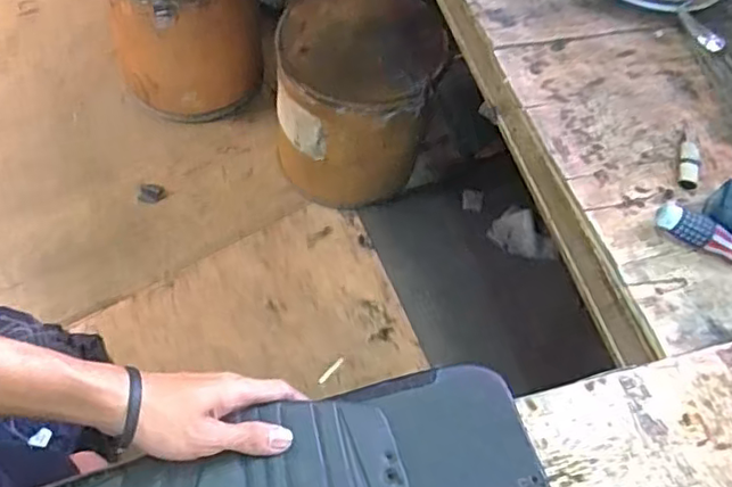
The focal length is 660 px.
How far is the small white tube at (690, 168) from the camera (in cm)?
68.2
